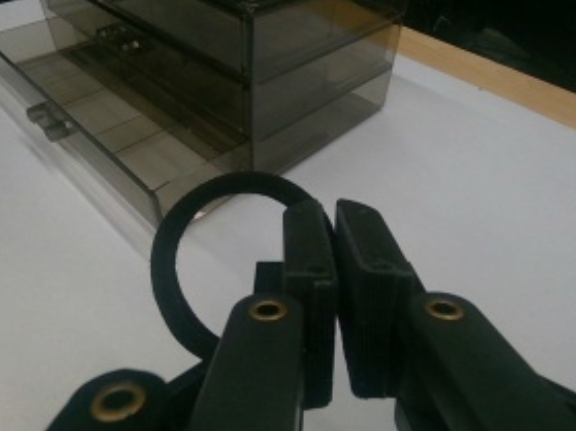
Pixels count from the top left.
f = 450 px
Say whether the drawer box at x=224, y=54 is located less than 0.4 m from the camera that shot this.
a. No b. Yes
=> b.
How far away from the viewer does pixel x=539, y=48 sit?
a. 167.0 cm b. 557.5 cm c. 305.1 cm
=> a.
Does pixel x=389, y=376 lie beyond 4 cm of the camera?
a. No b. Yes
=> b.
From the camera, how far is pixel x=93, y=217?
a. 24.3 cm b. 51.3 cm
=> a.
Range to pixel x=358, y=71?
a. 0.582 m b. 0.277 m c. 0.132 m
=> b.
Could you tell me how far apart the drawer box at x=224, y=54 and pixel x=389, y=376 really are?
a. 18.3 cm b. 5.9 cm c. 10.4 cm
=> a.
